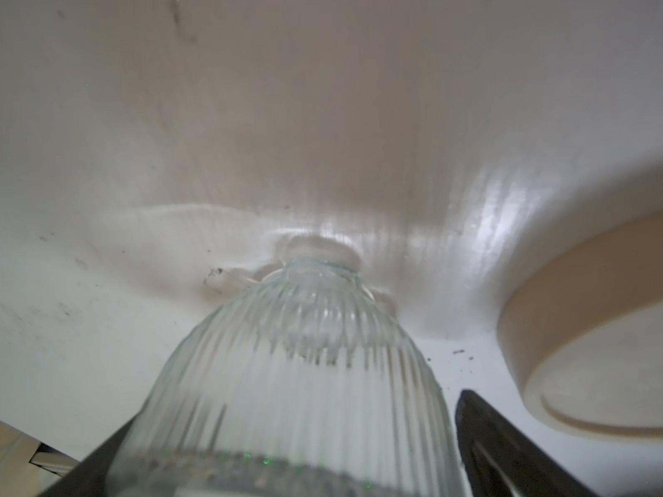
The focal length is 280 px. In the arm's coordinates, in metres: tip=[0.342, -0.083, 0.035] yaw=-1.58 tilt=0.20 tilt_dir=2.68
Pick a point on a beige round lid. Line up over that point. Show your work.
Beige round lid: pixel (627, 385)
Spot straight below the gripper: (324, 336)
Gap right in the image ≈ 0.091 m
Gap up in the image ≈ 0.018 m (as if seen from straight overhead; perspective puts the point's pixel below the landing spot)
Image right, in the arm's axes = (cos(yaw), sin(yaw)) = (cos(-1.58), sin(-1.58)) = (-0.009, -1.000)
Image up, in the arm's axes = (-sin(yaw), cos(yaw)) = (1.000, -0.009)
Move = gap right × image right + gap up × image up = 0.091 × (-0.009, -1.000) + 0.018 × (1.000, -0.009) = (0.017, -0.091) m
Goal = tip + move = (0.342, -0.083) + (0.017, -0.091) = (0.359, -0.174) m
Length of the move = √(0.017² + (-0.091)²) = 0.093 m
Lined up before the move (within 0.02 m)? 0.093 ≥ 0.02, so no
